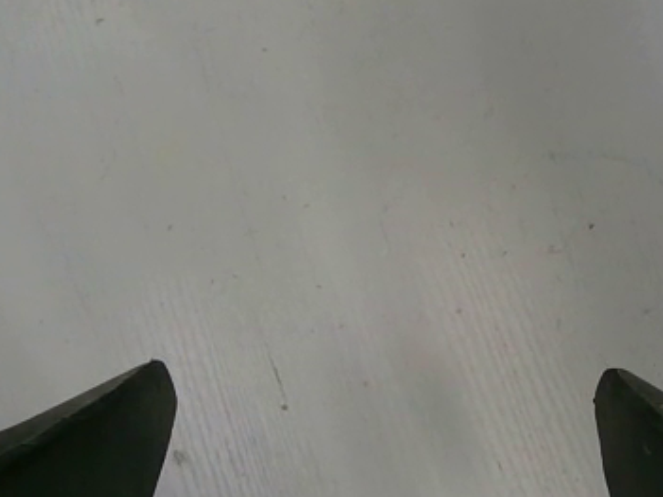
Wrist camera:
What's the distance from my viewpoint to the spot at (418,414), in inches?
approx. 11.8 inches
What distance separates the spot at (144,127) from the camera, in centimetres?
approx. 32.6 centimetres
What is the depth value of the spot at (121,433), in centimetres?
approx. 12.9 centimetres
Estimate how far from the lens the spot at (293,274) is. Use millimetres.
approx. 312 millimetres
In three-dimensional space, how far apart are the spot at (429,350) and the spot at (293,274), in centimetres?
approx. 6.5 centimetres
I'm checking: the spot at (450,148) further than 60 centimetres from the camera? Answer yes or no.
no
